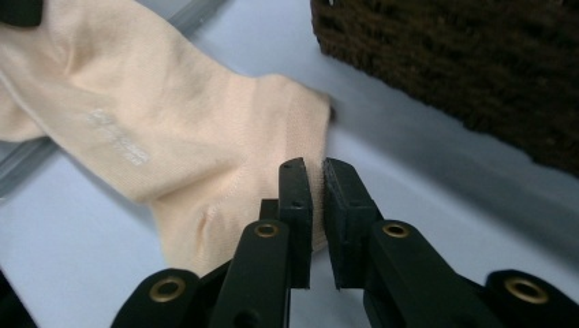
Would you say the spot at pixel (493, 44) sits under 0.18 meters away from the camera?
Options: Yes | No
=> Yes
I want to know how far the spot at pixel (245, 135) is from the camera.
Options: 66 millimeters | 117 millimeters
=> 117 millimeters
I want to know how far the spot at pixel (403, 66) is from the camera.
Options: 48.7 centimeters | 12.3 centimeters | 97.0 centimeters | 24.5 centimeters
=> 12.3 centimeters
